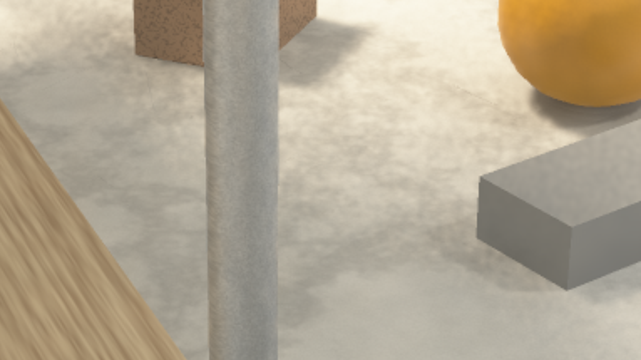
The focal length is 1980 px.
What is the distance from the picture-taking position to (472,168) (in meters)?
0.78

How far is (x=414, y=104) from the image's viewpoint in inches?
32.69

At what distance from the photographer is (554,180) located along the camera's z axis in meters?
0.71

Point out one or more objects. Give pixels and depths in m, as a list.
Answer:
- block [615,198]: 0.703 m

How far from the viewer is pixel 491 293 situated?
693mm

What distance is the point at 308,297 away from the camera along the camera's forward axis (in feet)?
2.26

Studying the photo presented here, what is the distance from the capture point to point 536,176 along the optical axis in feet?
2.35

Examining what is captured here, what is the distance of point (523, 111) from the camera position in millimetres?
825
